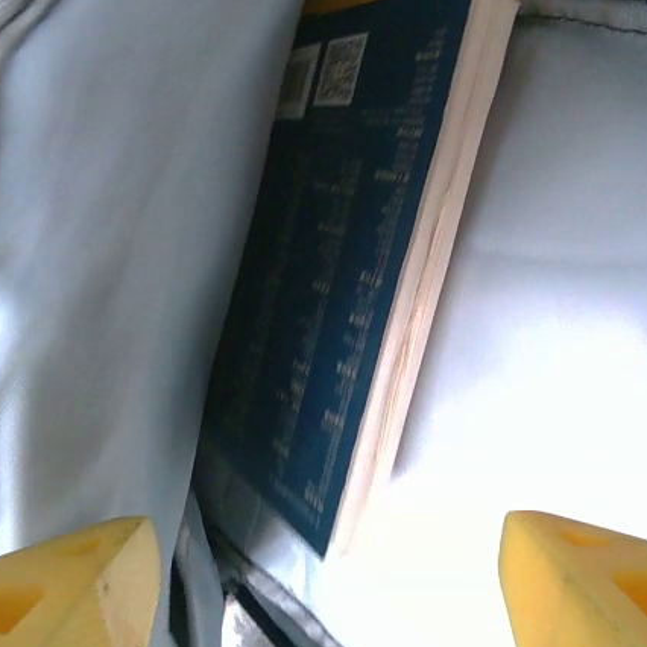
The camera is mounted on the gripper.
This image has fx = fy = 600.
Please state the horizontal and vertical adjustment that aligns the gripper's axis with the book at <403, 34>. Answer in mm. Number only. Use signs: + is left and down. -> [-26, -73]
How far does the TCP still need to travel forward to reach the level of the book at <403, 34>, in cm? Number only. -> 14.2
